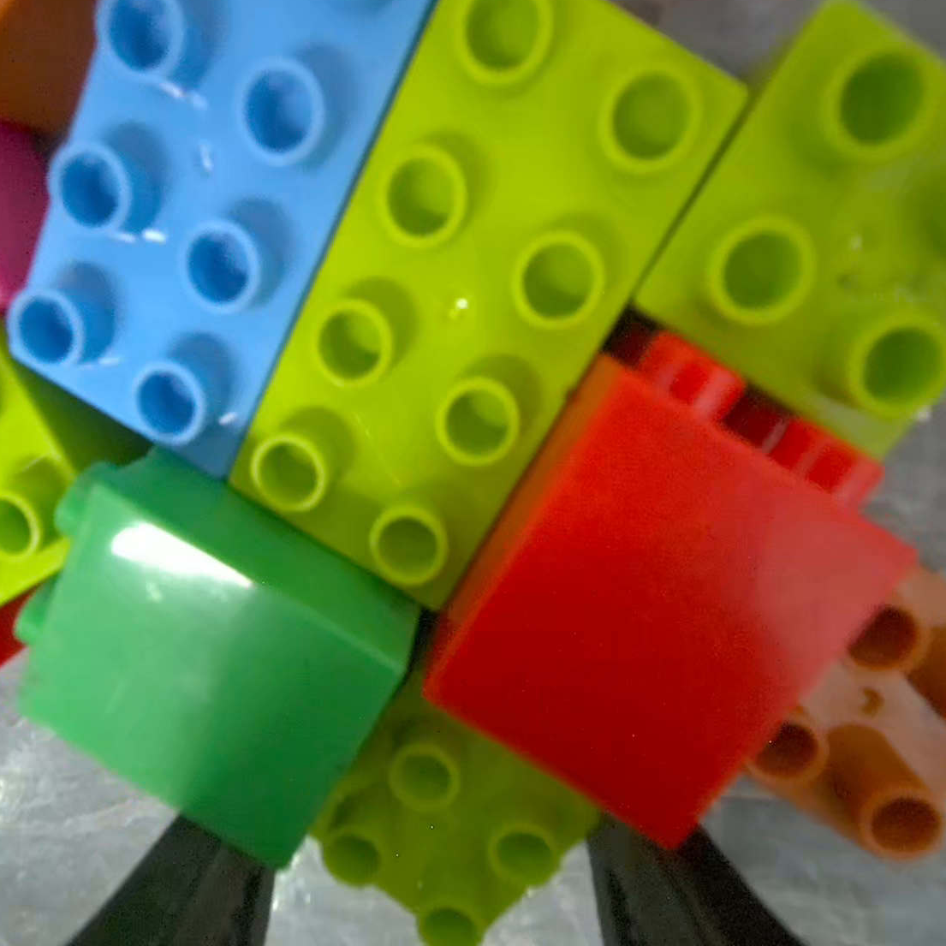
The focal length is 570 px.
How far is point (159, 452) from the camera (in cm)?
7.0
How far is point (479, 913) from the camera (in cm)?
7.7
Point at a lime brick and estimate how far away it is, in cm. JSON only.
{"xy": [443, 827], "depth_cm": 7.5}
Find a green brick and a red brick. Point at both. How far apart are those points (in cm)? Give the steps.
Green brick: pixel (212, 656), depth ≈ 6.3 cm
Red brick: pixel (664, 596), depth ≈ 5.6 cm
Difference across the image ≈ 4.7 cm
Depth difference = 6.3 - 5.6 = 0.7 cm
Distance = sqrt(difference across the image^2 + depth difference^2) = sqrt(4.7^2 + 0.7^2) = 4.8 cm
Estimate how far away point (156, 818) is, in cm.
11.2
